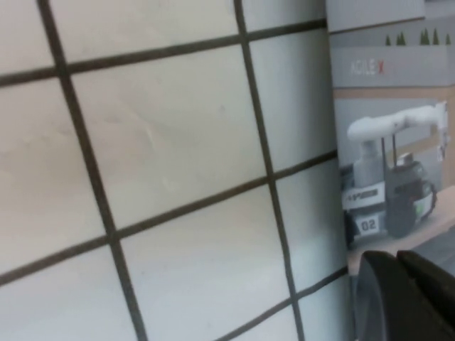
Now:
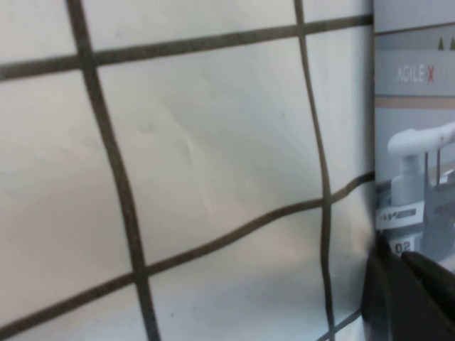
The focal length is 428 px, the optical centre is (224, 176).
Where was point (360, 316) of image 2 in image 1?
[332, 283]
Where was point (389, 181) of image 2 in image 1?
[351, 165]
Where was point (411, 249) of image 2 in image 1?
[376, 226]
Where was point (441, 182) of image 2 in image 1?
[398, 165]
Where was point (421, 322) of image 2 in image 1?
on the gripper
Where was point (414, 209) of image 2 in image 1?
[375, 190]
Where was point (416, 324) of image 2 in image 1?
on the gripper
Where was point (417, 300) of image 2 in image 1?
on the gripper
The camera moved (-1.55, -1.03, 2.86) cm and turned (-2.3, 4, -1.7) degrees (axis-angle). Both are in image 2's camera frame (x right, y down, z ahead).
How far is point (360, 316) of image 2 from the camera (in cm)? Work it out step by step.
In image 1: (332, 283)
Lens distortion: small
Without the rotation = (332, 283) rotated by (2.3, -4, 1.7) degrees = (297, 266)
Disparity in x = 297 - 360 = -63 px
Pixels from centre = 297 - 224 = 73 px
Depth = (focal length × move right - pixels from centre × move ahead) / disparity = (428 × (-1.55) - 73 × 2.86) / (-63) = (-663.4 - 208.78) / (-63) = -872.18 / (-63) = 13.8 cm
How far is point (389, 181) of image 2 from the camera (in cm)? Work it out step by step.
In image 1: (351, 165)
Lens distortion: small
Without the rotation = (351, 165) rotated by (2.3, -4, 1.7) degrees = (320, 151)
Disparity in x = 320 - 389 = -69 px
Pixels from centre = 320 - 224 = 96 px
Depth = (focal length × move right - pixels from centre × move ahead) / disparity = (428 × (-1.55) - 96 × 2.86) / (-69) = (-663.4 - 274.56) / (-69) = -937.96 / (-69) = 13.6 cm
